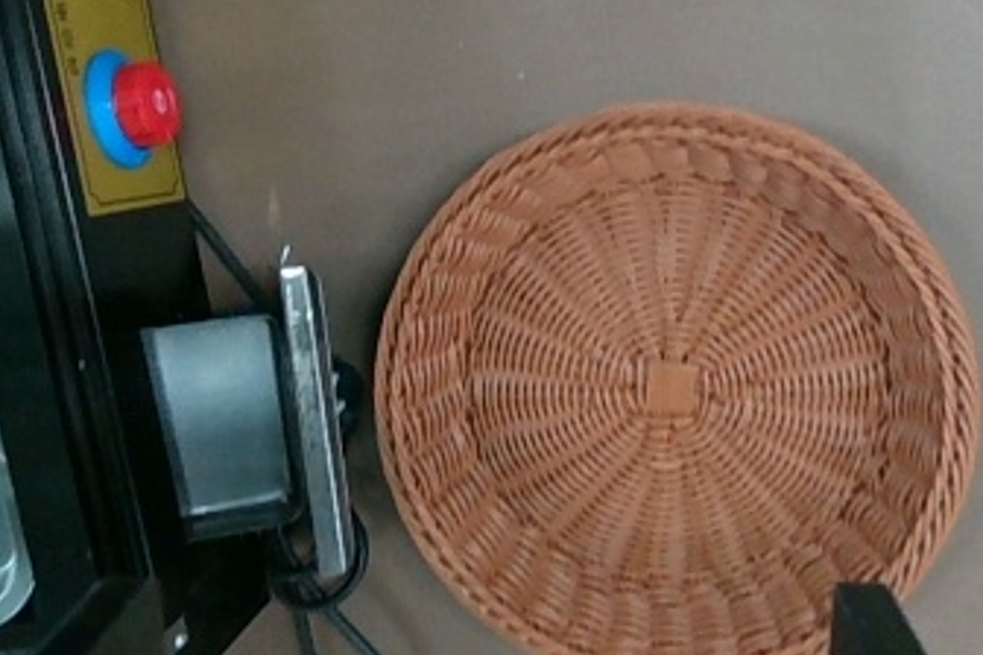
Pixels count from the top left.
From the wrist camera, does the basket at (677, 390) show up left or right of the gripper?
Right

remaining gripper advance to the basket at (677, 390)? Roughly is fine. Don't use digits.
Forty-one centimetres

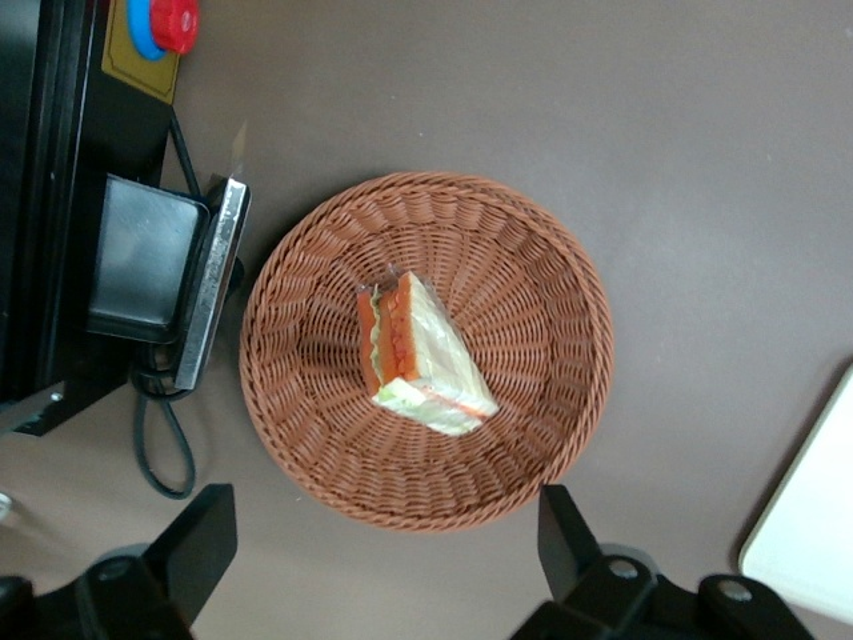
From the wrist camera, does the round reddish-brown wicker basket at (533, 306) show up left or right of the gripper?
Right

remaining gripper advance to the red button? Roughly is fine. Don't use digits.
Nineteen centimetres

